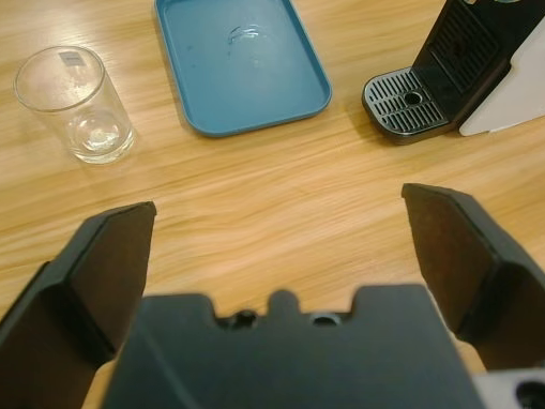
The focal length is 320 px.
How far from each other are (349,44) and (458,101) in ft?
0.535

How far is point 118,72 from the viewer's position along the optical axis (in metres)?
0.380

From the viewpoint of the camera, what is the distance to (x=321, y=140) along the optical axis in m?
0.359

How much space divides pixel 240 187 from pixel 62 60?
191 millimetres

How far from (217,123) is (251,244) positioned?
0.471ft

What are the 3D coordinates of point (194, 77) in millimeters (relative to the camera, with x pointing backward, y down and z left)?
(-381, -147, 91)

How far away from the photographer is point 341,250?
30.7 cm

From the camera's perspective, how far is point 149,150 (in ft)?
1.118

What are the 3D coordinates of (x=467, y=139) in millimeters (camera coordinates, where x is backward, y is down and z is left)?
(-370, -74, -224)

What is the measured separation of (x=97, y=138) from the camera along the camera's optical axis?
0.305 m

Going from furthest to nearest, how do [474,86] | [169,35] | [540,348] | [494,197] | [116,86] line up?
[169,35] > [116,86] > [494,197] > [474,86] > [540,348]

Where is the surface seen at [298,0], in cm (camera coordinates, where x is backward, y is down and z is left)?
(-44.8, -27.5, -3.5)

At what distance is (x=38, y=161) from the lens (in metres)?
0.327

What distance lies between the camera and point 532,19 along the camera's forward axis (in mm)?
237

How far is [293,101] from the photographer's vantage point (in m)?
0.375

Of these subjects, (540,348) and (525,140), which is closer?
(540,348)

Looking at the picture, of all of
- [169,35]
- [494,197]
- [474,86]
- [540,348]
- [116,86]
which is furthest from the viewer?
[169,35]

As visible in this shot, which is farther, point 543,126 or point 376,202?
point 543,126

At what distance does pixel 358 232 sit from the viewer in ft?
1.033

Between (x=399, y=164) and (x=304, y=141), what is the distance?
0.351ft

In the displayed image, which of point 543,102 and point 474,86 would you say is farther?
point 543,102

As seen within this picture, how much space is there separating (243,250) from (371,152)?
0.178 metres

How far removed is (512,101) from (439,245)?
0.320 meters
